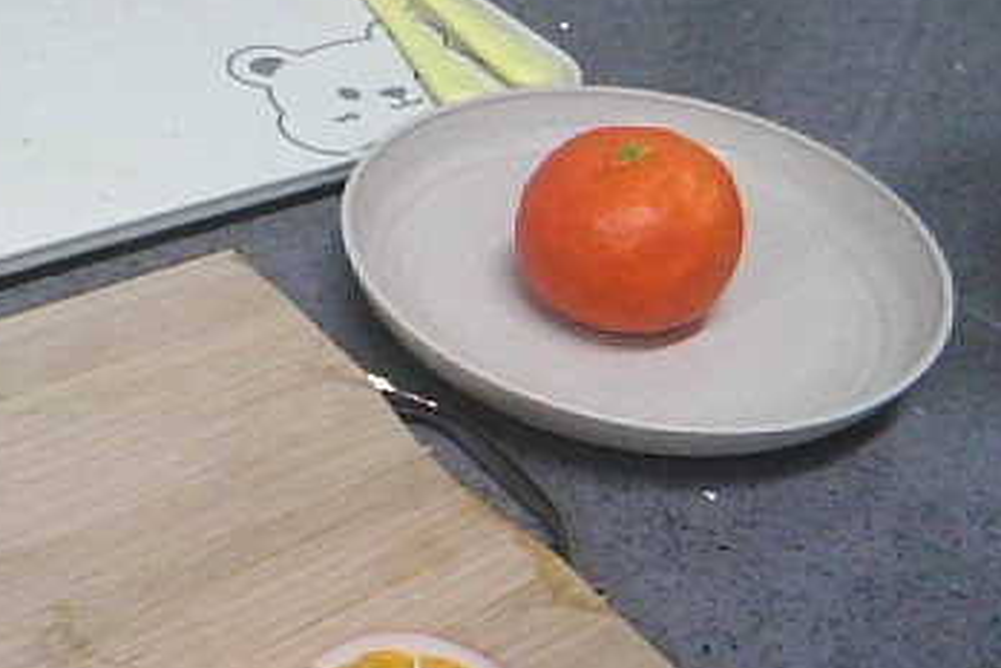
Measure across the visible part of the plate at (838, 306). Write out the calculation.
Actual size ≈ 19.4 cm
Edges: (343, 210), (946, 331)
Apparent size = √((946 - 343)² + (331 - 210)²) = 615 px
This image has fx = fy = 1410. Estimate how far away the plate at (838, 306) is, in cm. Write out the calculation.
Depth = focal length × actual size / apparent size = 1410 × 19.4 / 615 = 44.5 cm
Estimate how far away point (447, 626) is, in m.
0.345
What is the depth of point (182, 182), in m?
0.509
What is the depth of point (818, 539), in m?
0.402
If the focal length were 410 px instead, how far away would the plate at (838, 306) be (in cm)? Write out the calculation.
Depth = focal length × actual size / apparent size = 410 × 19.4 / 615 = 12.9 cm
